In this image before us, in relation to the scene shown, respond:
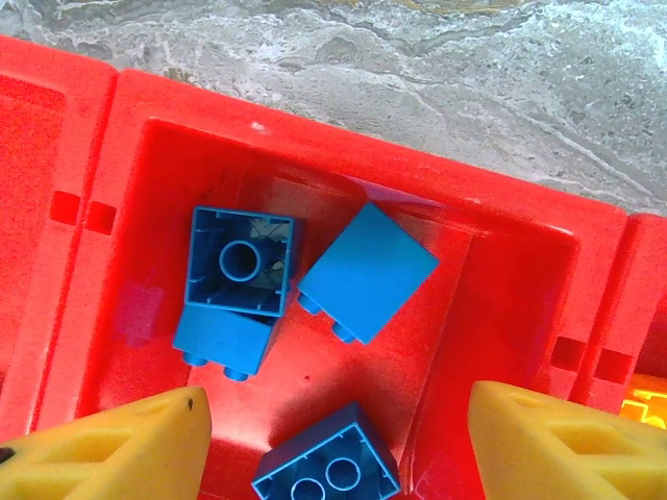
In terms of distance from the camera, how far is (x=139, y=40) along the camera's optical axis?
16.8 cm

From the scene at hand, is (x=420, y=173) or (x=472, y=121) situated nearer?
(x=420, y=173)

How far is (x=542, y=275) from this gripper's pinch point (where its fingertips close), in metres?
0.060

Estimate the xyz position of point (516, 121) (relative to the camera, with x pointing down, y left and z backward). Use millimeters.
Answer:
(-52, -73, -163)

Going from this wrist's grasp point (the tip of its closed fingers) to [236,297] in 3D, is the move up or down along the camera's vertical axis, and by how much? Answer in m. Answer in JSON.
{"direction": "up", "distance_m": 0.020}

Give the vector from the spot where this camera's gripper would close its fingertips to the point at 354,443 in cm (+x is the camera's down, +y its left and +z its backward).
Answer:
(4.0, -0.7, -6.4)

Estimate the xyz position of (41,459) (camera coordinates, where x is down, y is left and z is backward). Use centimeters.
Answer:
(3.2, 4.5, -6.2)

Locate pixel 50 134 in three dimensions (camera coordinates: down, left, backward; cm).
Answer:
(-4.9, 12.0, -17.0)

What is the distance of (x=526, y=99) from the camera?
0.162 m

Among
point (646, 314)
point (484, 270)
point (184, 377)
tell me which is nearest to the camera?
point (646, 314)

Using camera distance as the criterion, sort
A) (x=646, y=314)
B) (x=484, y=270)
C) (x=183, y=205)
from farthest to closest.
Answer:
(x=484, y=270) > (x=183, y=205) > (x=646, y=314)

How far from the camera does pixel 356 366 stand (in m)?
0.171

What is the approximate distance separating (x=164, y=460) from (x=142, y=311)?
0.056 meters

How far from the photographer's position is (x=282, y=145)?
0.301 feet

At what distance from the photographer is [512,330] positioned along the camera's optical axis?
0.113 meters

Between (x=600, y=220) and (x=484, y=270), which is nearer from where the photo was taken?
(x=600, y=220)

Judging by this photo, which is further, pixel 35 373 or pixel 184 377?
pixel 184 377

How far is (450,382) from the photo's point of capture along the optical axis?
149 mm

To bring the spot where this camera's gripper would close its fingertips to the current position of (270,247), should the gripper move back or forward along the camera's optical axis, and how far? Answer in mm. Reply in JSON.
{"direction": "forward", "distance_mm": 42}

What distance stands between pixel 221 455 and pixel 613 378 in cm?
15.5

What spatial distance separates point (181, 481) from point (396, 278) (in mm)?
85

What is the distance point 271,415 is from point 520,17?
7.60 inches

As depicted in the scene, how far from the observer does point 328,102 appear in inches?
6.55

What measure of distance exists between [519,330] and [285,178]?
102 millimetres

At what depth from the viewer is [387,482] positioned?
0.154 m

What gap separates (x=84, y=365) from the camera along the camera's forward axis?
97mm

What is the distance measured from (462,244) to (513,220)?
2.87 inches
